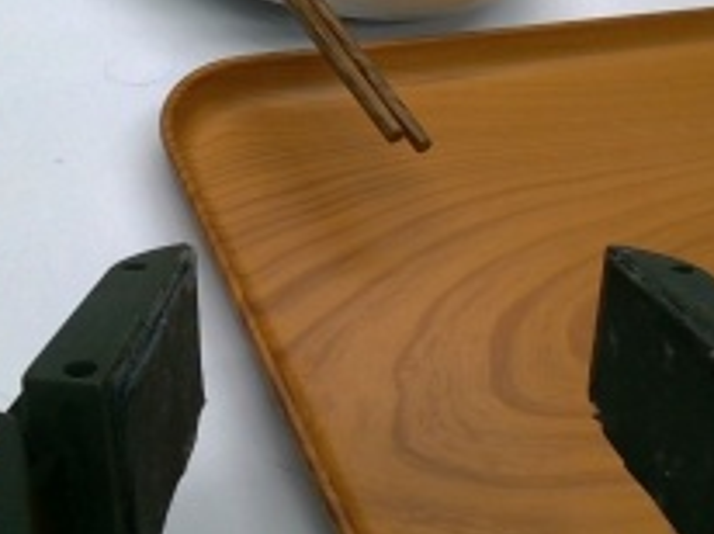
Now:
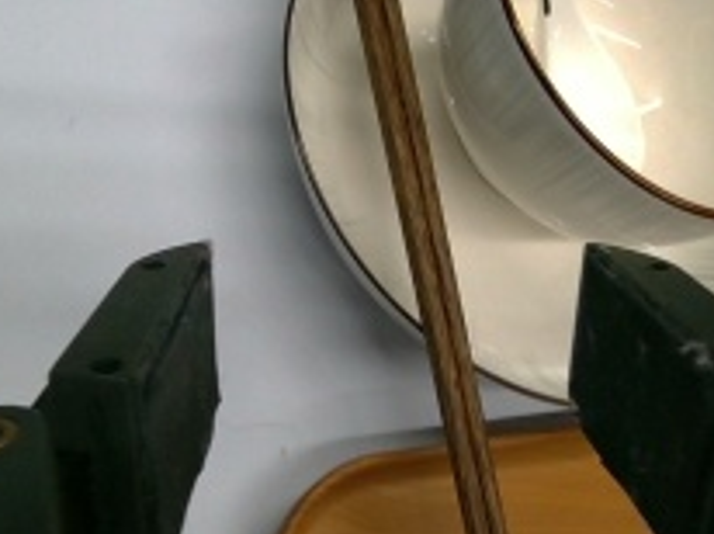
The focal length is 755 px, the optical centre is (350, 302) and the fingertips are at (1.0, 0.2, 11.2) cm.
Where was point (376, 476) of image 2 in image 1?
[250, 84]
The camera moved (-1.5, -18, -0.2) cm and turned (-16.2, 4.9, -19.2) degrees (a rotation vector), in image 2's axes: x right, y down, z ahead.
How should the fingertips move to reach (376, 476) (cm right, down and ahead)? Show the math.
Same point in image 1: (250, 84)
Lens distortion: small
Corrected for the turn = (250, 84) rotated by (16.2, -4.9, 19.2) degrees = (294, -213)
Disparity in y = -213 − 476 = -689 px
Pixels from centre = -213 − 302 = -515 px
Depth = (focal length × move down − pixels from centre × move ahead) ÷ disparity = (755 × (-18) − (-515) × (-0.2)) ÷ (-689) = (-13590 − 103) ÷ (-689) = -13693 ÷ (-689) = 19.9 cm
Right of the camera = (x − centre x) × depth ÷ focal length = (376 − 350) × 19.9 ÷ 755 = 0.7 cm
Down from the camera = (y − centre y) × depth ÷ focal length = (476 − 302) × 19.9 ÷ 755 = 4.6 cm
Offset = (right, down, depth) − fingertips = (0.7, 4.6, 19.9) − (1.0, 0.2, 11.2) = (-0.3, 4.4, 8.7) cm
If I closed now, would that point be between the fingertips? no
